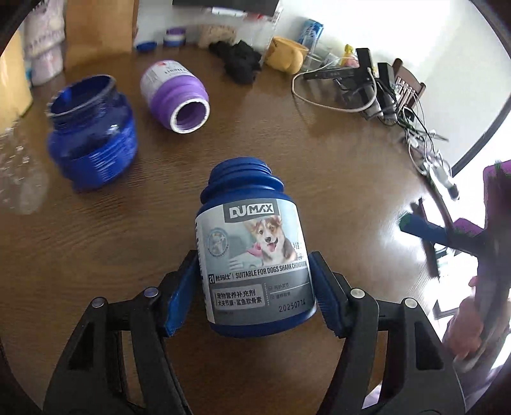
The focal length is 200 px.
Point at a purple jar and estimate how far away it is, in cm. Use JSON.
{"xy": [175, 96], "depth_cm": 14.9}
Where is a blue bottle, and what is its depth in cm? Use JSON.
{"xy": [256, 262], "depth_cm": 8.4}
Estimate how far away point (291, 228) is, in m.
0.096
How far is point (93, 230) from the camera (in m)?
0.120
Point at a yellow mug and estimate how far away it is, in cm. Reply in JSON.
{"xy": [288, 54], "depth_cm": 34.3}
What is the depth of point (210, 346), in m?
0.107
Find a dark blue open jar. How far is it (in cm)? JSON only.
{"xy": [93, 143], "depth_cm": 9.9}
